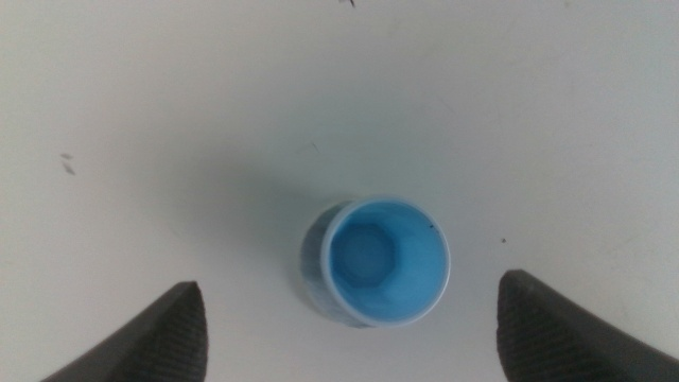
Horizontally speaking, is the cup near <373, 263> right of the tool tip? True or false?

true

Determine if the end effector, advanced 0.5 m along its pointing direction, would still be short of the cup near <373, 263>. True or false?

false

